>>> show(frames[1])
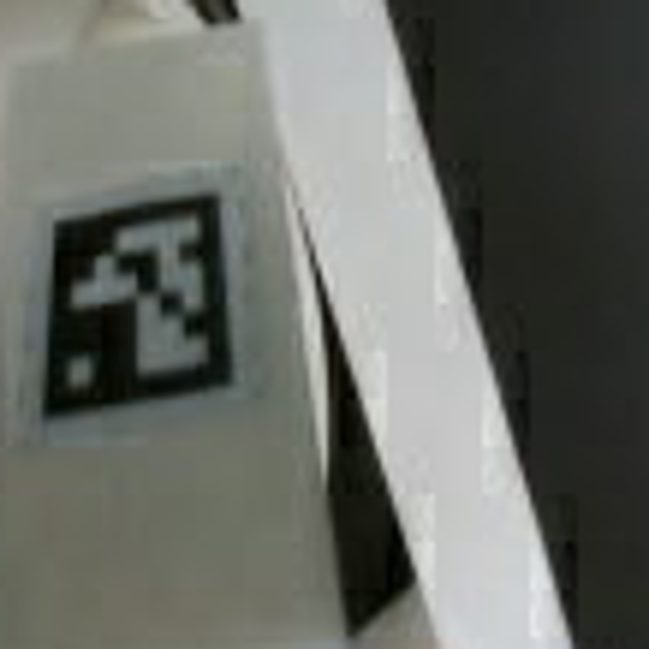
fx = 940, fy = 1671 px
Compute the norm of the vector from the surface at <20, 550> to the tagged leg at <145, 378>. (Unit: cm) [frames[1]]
around 1.7 cm

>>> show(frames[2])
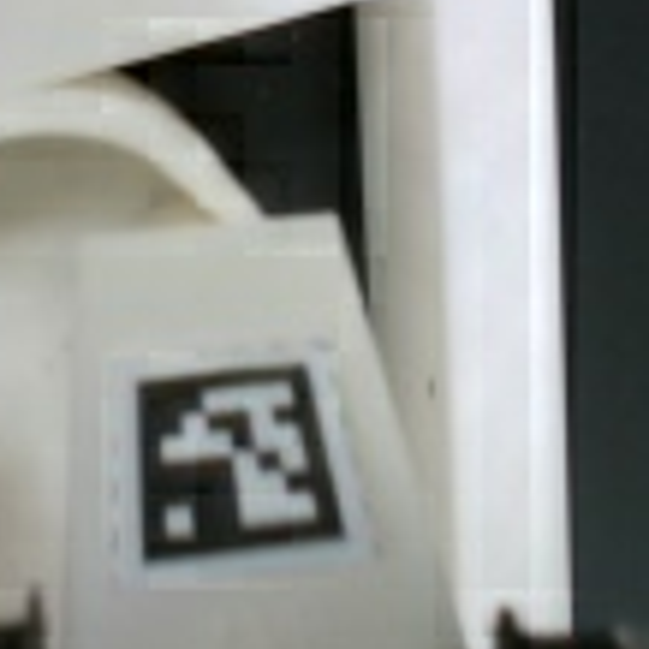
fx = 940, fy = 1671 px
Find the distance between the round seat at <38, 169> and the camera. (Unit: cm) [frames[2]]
around 14.0 cm

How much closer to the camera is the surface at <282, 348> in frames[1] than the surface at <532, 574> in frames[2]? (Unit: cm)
6.6 cm

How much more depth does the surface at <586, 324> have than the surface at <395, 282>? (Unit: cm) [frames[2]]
around 3.4 cm

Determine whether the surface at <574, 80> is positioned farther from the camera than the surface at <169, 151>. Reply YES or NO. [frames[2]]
YES

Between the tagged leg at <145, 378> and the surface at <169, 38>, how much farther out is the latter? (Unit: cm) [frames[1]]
around 3.2 cm

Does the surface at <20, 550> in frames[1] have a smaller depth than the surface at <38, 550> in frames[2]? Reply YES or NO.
YES

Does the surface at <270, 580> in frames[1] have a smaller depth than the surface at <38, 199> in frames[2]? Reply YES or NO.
YES

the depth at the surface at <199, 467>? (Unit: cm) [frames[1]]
around 8.9 cm

